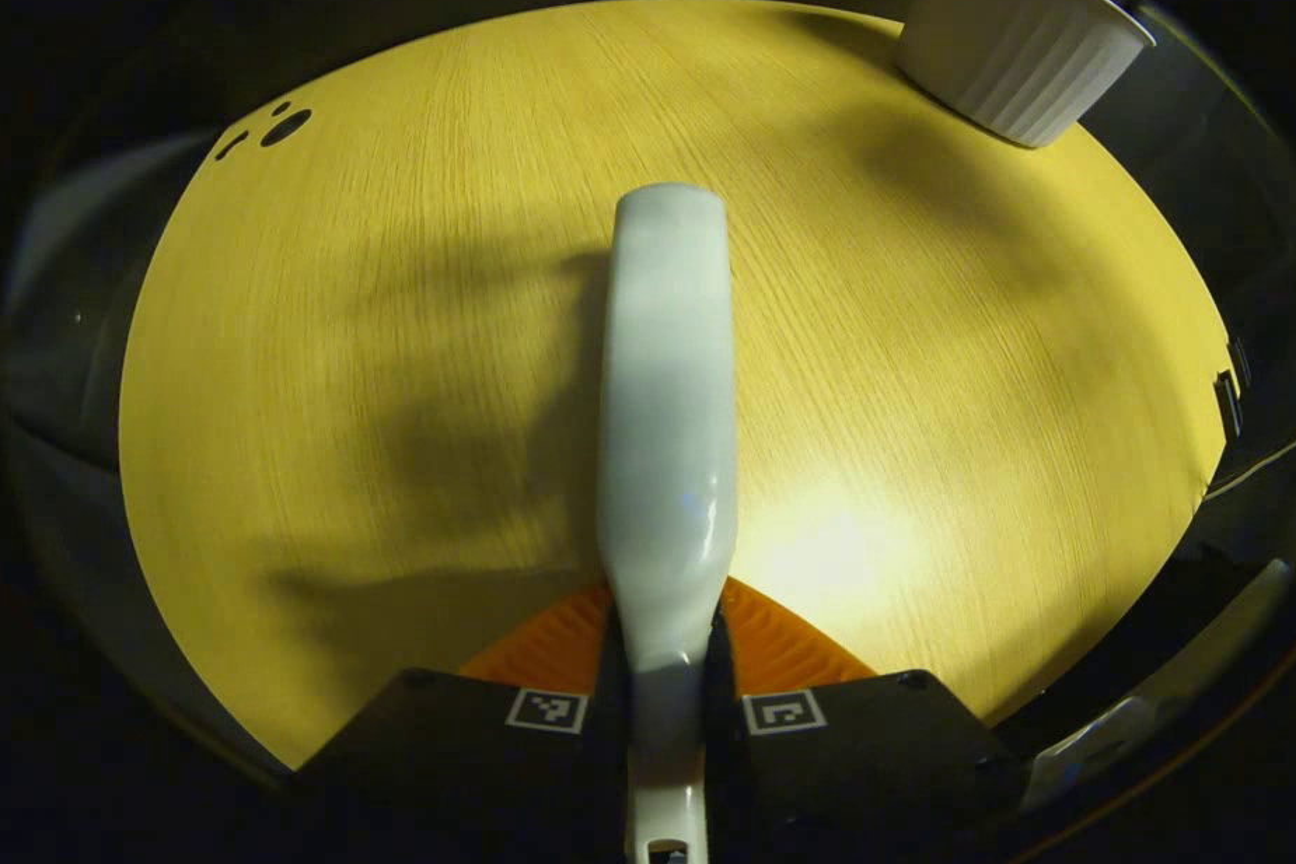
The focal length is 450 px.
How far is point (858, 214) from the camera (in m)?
0.196
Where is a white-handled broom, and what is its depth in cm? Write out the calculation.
Location: (666, 399)
Endpoints: (598, 528), (736, 528)
Size in the image = 736 − 598 = 138 px
Actual size ≈ 3.5 cm
Distance = focal length × actual size ÷ size in the image = 450 × 3.5 ÷ 138 = 11.4 cm
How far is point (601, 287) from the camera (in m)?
0.178
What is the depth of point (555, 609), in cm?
11.0
